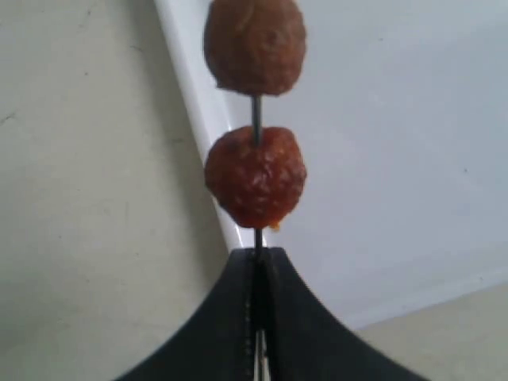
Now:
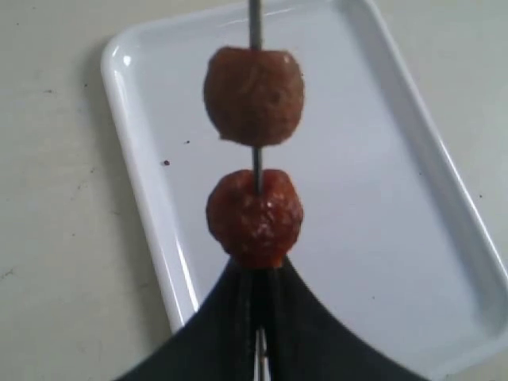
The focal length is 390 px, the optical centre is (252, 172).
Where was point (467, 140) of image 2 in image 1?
out of view
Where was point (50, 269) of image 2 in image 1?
[60, 114]
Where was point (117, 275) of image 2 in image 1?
[142, 127]
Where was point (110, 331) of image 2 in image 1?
[138, 191]
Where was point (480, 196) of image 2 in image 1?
out of view
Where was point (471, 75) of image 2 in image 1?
out of view
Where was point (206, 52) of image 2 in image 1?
out of view
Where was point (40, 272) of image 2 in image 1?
[49, 117]
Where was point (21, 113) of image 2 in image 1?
out of view
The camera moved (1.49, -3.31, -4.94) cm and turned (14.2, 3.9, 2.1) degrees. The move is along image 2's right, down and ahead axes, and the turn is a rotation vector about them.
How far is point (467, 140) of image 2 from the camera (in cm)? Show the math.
In image 1: out of view, so can't triangulate
Depth ≈ 27.2 cm
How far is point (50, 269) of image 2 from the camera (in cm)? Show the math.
In image 1: (60, 114)
Lens distortion: small
With the camera's turn undone = (60, 114) rotated by (-14.2, -3.9, -2.1) degrees = (26, 219)
Shift in y = 219 - 269 = -50 px
Pixels from centre = 219 - 172 = 47 px
Depth = (focal length × move down - pixels from centre × move ahead) / shift = (390 × (-3.31) - 47 × (-4.94)) / (-50) = (-1290.9 - (-232.18)) / (-50) = -1058.72 / (-50) = 21.2 cm
